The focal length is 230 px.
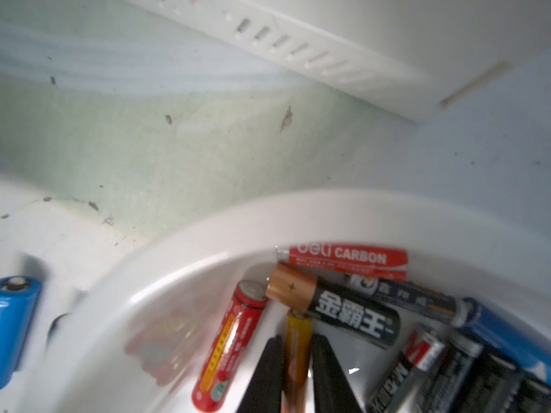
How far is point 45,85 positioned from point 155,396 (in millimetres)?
134

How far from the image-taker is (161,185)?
0.337 feet

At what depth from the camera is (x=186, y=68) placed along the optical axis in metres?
0.10

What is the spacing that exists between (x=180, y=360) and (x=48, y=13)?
0.15 metres

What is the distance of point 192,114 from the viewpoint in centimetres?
9.8

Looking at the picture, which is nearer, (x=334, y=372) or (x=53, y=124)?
(x=334, y=372)

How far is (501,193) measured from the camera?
3.22 inches

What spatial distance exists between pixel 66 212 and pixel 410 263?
14.8 centimetres

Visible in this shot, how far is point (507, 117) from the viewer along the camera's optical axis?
0.263ft

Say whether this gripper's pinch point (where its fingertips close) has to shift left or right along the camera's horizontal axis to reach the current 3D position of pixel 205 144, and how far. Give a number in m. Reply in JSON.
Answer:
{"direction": "left", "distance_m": 0.035}

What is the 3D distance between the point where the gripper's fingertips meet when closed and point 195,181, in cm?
7.4

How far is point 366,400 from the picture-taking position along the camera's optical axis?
0.304 feet

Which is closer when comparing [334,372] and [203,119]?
[334,372]

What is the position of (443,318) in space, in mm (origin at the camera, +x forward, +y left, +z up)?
(79, -60, -38)

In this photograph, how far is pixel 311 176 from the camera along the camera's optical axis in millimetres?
93

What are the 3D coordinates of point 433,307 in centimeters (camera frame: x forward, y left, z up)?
(7.9, -5.6, -3.4)

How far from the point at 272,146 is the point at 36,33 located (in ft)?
0.36

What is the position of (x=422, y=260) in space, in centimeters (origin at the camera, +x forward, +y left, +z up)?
(8.4, -5.6, -1.9)

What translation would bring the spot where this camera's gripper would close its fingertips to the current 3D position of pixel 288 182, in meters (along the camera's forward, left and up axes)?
(0.001, 0.001, 0.062)

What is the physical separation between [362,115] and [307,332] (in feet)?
0.26

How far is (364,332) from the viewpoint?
8.0cm

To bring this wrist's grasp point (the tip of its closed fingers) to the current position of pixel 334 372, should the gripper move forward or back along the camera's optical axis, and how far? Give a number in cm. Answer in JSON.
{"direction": "back", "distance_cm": 2.4}

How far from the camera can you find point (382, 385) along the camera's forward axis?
89 millimetres

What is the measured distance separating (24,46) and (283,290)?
144 millimetres
